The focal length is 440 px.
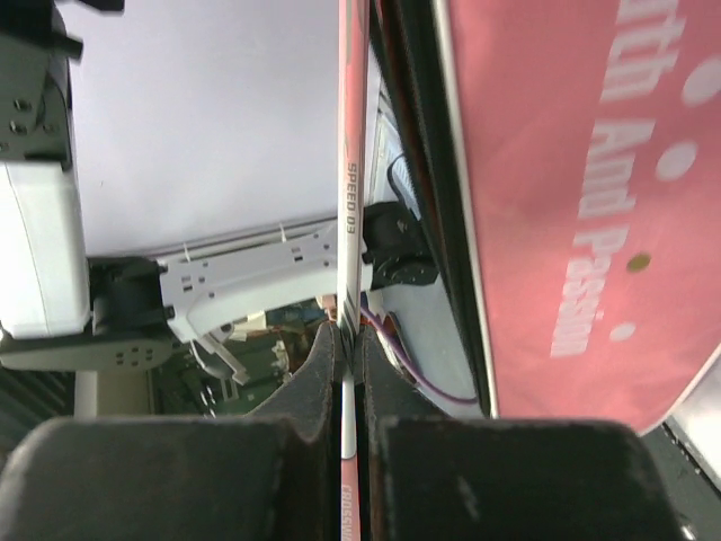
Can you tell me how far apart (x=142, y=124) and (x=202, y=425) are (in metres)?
0.668

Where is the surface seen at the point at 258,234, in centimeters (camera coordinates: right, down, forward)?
(-18.9, -6.9, 83.3)

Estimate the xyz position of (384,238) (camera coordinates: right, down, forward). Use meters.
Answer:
(0.025, -0.032, 0.429)

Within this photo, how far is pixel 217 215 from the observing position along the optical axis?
0.770m

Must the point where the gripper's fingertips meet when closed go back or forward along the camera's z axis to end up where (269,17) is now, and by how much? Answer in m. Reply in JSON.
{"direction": "forward", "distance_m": 0.400}

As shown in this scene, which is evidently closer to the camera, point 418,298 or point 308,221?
point 418,298

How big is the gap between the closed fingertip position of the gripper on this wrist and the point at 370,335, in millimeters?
20

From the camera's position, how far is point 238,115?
63.8 cm

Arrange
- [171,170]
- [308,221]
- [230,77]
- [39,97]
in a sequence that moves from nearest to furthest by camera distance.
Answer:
[39,97] → [230,77] → [171,170] → [308,221]

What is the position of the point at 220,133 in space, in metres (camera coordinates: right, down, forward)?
(-0.204, -0.204, 0.649)

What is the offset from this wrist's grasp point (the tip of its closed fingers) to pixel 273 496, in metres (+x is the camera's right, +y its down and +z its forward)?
(-0.005, -0.002, -0.113)

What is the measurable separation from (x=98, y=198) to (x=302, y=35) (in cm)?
38.9

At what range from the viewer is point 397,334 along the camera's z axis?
860 mm

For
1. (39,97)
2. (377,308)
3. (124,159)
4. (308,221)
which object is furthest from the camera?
(377,308)

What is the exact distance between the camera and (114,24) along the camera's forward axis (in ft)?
1.633

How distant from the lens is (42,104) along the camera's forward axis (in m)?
0.215

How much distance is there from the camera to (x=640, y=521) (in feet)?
0.096

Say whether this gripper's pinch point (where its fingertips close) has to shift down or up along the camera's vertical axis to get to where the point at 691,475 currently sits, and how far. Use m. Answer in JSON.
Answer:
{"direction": "down", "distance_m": 0.125}

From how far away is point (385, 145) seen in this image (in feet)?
2.347

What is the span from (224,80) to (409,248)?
36.7 centimetres

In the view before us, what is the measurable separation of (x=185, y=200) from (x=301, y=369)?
69.1 cm

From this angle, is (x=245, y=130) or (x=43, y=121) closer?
(x=43, y=121)

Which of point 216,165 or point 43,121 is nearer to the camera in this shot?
point 43,121

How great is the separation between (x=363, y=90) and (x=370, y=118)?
0.655m

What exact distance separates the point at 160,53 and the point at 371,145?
359 mm

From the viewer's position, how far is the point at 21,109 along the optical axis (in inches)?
8.28

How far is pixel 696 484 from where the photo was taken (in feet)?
1.018
